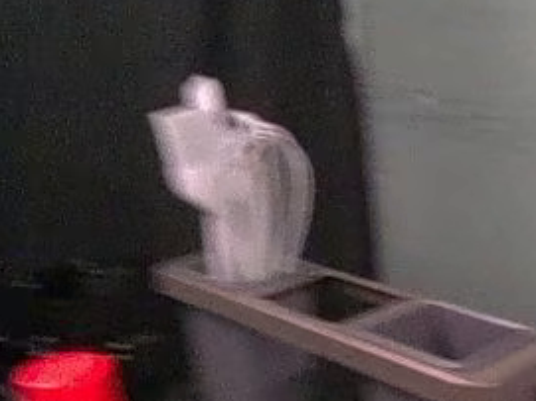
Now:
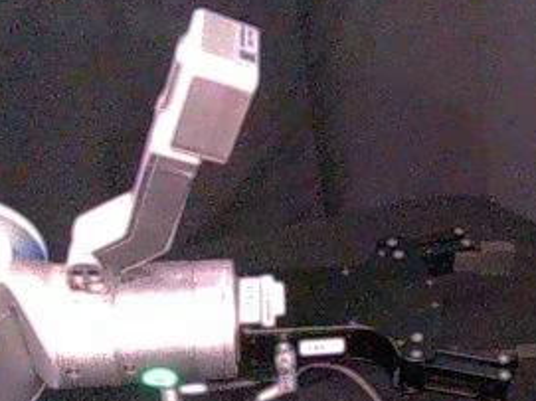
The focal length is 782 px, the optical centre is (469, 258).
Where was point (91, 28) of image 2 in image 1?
out of view
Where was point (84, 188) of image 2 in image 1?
out of view
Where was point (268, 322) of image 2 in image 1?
out of view
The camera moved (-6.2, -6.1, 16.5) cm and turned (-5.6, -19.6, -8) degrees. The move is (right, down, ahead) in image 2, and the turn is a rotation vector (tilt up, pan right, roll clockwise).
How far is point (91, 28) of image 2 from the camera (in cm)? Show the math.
Same point in image 1: out of view, so can't triangulate
Estimated depth ~ 67.7 cm
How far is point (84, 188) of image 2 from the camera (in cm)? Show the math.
Same point in image 1: out of view, so can't triangulate
Estimated depth ~ 73.1 cm
